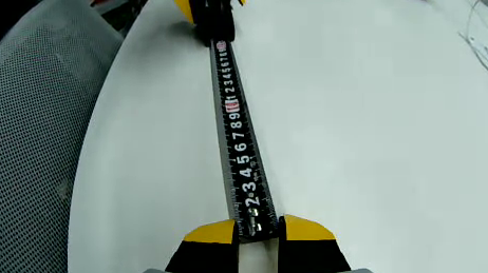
What's the distance from my viewpoint to the tape measure, in centimetres? No need to be exact. Leave out the unit. 13
Would the tape measure make it through a 4 cm-wide passage? True or false? True.
